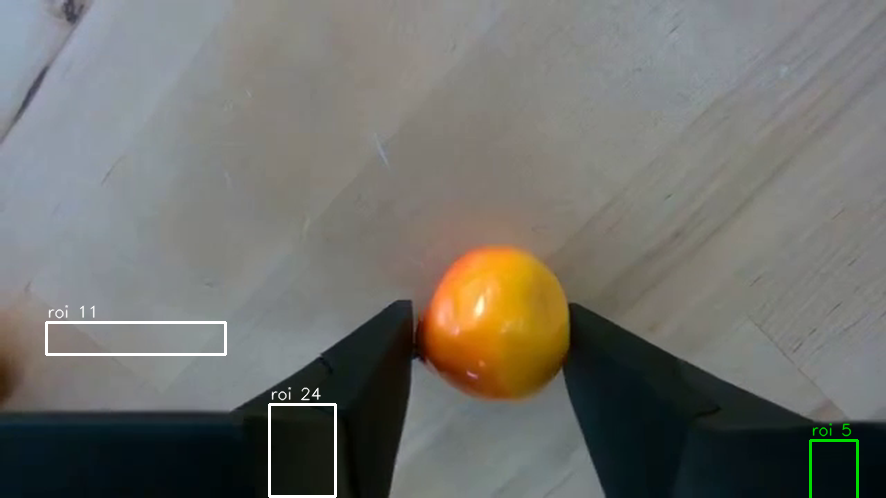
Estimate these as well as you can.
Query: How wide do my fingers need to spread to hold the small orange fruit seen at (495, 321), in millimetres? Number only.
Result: 29
